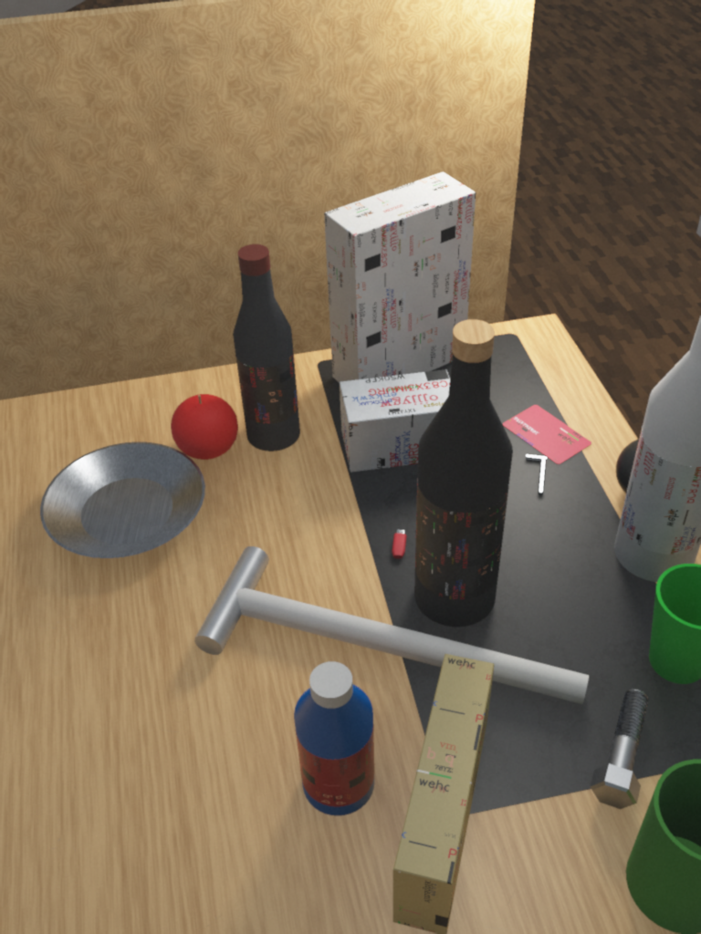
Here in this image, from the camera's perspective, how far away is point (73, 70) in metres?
1.100

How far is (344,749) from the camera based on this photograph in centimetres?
68.9

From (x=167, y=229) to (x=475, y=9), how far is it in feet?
1.522

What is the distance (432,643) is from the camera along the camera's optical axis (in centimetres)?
84.0

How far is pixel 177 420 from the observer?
102.0 centimetres

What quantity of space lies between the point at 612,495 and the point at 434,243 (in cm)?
32.5

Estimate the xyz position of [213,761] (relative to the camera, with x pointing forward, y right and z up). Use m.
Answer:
(0.792, -0.112, -0.241)

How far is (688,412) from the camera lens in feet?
2.571

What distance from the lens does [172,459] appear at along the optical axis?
3.380 feet

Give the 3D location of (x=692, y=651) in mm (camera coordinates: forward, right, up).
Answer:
(791, 279, -151)

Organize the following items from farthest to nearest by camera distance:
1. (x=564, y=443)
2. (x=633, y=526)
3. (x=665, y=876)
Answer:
(x=564, y=443), (x=633, y=526), (x=665, y=876)

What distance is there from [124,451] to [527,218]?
2182 mm

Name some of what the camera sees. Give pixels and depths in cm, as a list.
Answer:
- hammer [366,633]: 85.2 cm
- box [442,796]: 67.1 cm

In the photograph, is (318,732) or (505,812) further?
(505,812)

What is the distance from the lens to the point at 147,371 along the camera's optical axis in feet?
4.593

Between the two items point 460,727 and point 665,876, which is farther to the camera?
point 460,727

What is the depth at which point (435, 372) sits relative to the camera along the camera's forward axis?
1040mm

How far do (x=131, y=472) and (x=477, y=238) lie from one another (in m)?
0.626
